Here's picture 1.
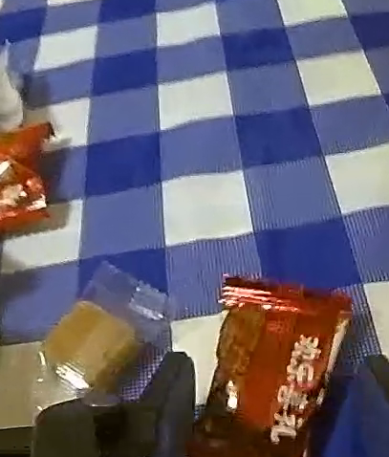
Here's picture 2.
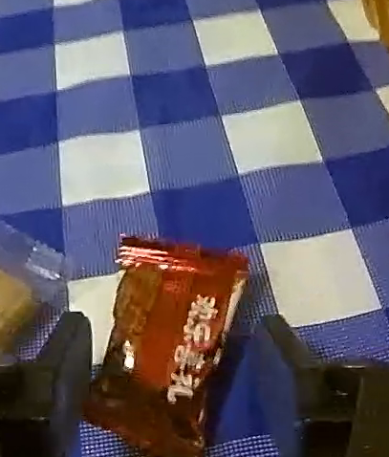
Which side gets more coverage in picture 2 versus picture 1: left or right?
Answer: right
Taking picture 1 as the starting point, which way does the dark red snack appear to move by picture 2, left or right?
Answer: left
